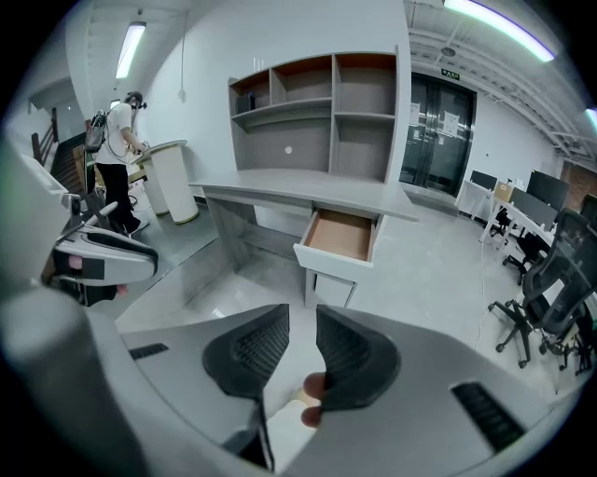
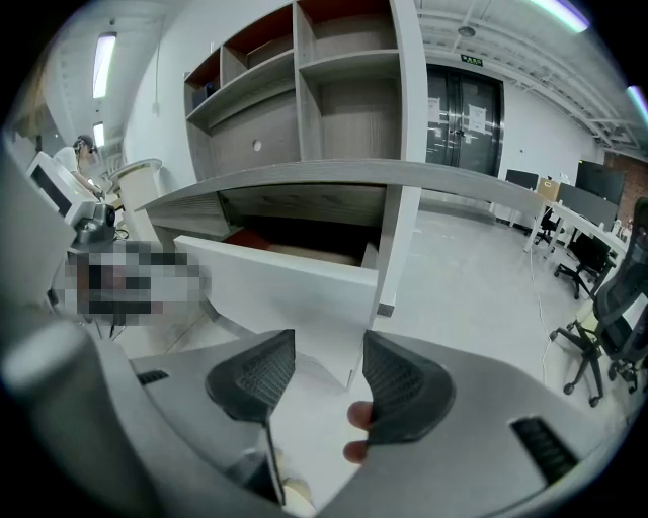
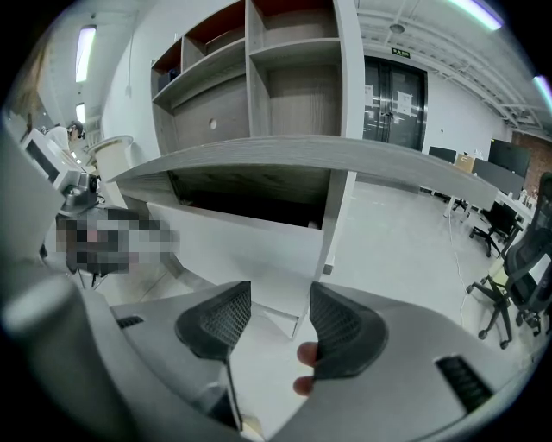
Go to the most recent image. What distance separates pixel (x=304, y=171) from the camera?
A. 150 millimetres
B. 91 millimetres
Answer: B
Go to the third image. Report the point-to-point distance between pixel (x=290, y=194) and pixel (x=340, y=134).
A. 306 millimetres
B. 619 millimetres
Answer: A
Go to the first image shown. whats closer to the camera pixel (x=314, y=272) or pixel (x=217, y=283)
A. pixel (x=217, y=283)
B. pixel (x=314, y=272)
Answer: B
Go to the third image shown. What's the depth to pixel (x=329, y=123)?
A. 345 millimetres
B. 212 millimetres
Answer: A
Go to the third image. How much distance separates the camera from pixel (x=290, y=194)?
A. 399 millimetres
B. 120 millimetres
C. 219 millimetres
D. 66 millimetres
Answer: B
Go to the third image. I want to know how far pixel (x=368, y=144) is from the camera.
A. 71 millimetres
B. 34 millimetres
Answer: B
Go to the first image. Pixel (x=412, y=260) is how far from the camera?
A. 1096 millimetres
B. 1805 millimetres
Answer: A
